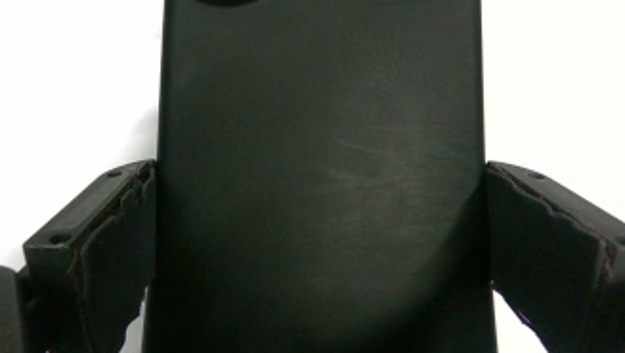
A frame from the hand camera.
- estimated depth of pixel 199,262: 3.5 in
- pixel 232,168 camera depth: 3.6 in
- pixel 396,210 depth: 3.6 in
